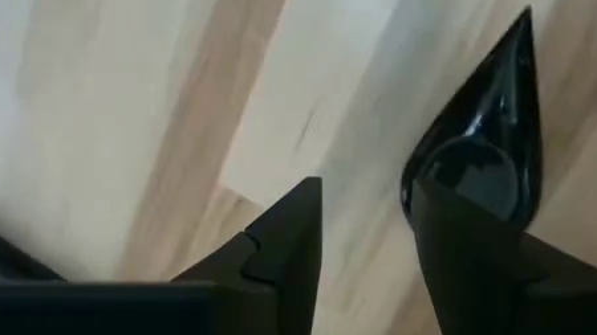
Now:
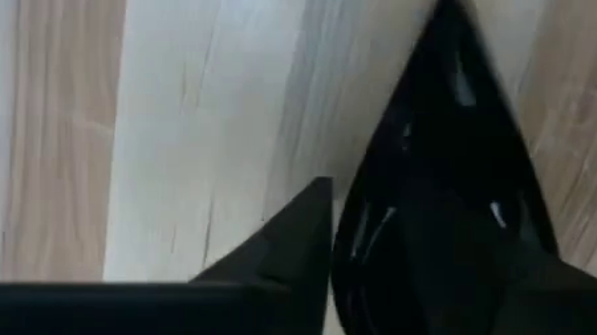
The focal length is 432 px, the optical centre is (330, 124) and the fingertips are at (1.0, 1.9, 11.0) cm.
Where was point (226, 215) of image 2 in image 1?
[315, 129]
